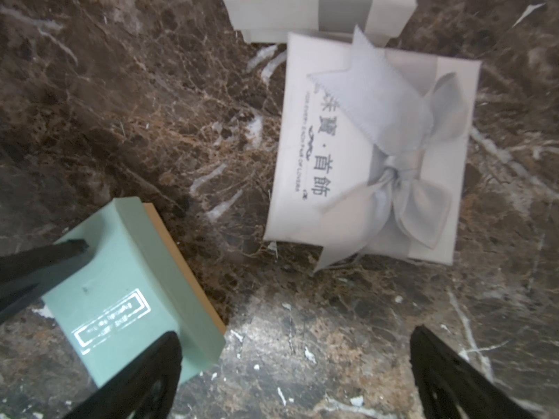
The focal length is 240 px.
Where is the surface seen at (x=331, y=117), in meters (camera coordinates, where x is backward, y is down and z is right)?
(-0.085, -0.031, 0.019)

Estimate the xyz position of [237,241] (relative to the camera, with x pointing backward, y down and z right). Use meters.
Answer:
(-0.129, 0.016, -0.022)

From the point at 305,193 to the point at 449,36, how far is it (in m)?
0.115

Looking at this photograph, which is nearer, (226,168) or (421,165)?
(421,165)

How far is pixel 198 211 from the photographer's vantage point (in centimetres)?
13.0

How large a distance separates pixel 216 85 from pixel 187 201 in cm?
6.0

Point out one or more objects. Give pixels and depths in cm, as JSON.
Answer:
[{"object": "mint-green box", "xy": [133, 290], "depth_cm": 10.0}]

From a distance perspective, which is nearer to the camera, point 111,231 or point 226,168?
point 111,231

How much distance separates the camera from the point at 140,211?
0.376ft

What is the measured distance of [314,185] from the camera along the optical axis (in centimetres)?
8.7

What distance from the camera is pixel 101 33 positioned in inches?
5.09

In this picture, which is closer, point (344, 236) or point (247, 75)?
point (344, 236)

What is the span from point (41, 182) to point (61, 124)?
0.104 feet

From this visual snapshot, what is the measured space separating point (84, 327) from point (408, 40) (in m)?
0.196

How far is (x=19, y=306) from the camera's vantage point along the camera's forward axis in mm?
90

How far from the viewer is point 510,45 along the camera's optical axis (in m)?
0.114

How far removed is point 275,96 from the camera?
0.124 m

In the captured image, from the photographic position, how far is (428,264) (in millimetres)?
122
